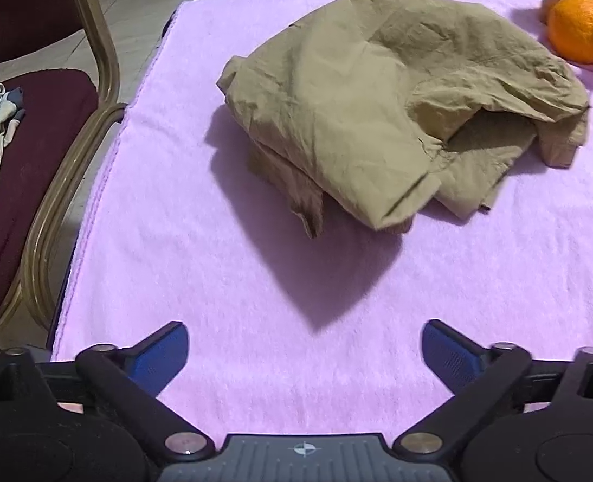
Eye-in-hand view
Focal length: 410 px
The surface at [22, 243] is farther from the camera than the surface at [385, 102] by seven centimetres.
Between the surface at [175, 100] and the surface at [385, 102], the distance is twenty-eight centimetres.
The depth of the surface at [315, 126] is twenty-five centimetres.
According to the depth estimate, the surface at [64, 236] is thirty-eight centimetres from the camera.
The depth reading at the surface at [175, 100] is forty-five centimetres.
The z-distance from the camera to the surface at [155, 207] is thirty-seven centimetres.
